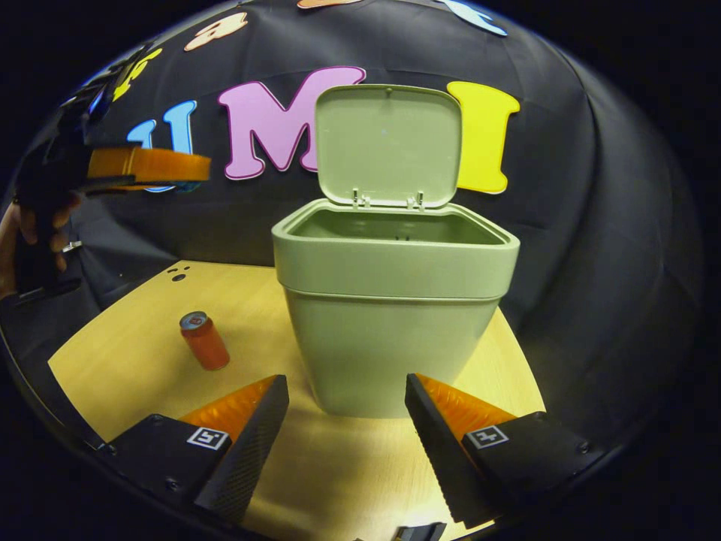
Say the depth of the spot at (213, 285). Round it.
63 centimetres
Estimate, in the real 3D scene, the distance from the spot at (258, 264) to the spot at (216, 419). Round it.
70 centimetres
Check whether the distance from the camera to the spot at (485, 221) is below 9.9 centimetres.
no
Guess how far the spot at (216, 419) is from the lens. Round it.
7 centimetres
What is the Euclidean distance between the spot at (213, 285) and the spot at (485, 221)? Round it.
71 centimetres
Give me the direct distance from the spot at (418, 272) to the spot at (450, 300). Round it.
4 centimetres
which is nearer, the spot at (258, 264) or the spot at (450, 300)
the spot at (450, 300)
